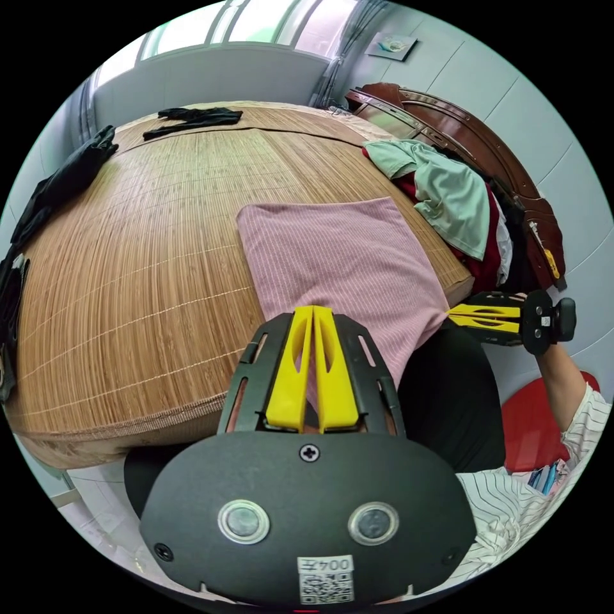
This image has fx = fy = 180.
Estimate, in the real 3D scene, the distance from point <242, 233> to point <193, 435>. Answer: I'd say 271 millimeters.
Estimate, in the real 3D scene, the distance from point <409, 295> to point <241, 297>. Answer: I'd say 227 millimeters.
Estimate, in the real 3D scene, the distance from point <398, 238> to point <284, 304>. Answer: I'd say 240 millimeters.
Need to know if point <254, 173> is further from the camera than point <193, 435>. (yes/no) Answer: Yes.
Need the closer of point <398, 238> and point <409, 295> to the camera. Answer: The nearer one is point <409, 295>.
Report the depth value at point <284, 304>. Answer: That's 194 millimeters.
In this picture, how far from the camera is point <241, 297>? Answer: 216 millimeters, roughly.
